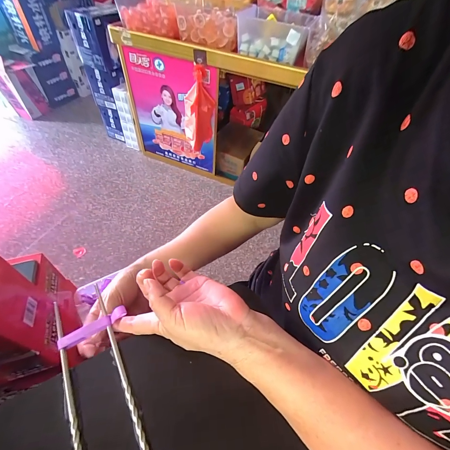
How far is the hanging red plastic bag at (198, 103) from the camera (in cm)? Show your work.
Endpoints: (199, 64), (199, 152)
Real size ≈ 45.2 cm
Size in the image = 152 − 64 = 88 px
Focal length ≈ 240 px
Depth = focal length × real size ÷ size in the image = 240 × 45.2 ÷ 88 = 123.3 cm
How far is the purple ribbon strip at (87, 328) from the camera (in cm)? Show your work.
Endpoints: (57, 347), (126, 310)
Real size ≈ 8.6 cm
Size in the image = √((126 − 57)² + (347 − 310)²) = 78 px
Depth = focal length × real size ÷ size in the image = 240 × 8.6 ÷ 78 = 26.5 cm
